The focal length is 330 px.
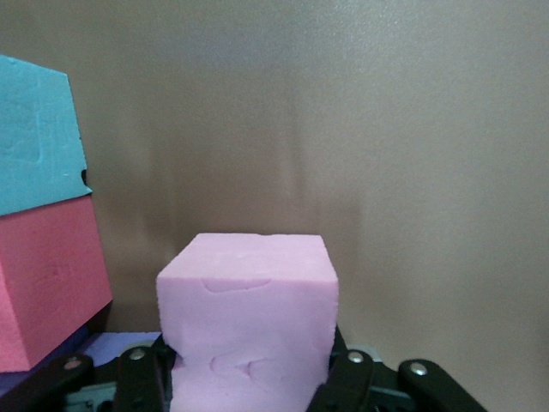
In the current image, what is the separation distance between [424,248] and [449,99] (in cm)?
7.3

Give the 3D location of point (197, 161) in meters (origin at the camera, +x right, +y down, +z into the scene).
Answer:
(-0.039, -0.024, 0.164)

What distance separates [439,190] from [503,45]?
0.070m

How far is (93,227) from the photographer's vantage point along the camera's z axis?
0.171 meters

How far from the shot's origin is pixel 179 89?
158mm

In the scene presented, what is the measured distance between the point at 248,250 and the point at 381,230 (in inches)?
2.84

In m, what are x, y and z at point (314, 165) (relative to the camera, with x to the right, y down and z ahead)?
(0.018, -0.022, 0.162)

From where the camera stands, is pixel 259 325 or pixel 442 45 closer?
pixel 259 325

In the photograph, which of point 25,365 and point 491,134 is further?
point 491,134

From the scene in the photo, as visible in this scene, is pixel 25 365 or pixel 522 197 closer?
pixel 25 365

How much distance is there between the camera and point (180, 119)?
16.0 cm

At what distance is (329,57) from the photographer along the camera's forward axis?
15.2 centimetres

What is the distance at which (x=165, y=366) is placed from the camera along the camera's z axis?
11.9 cm

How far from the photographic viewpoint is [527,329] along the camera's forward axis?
6.88 inches

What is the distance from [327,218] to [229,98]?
0.075m

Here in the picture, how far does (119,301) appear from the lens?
182 mm

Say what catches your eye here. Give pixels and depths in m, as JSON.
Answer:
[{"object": "light blue cube", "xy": [39, 138], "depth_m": 0.138}, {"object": "pale pink block", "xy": [248, 331], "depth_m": 0.113}]

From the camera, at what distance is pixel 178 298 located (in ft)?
0.364
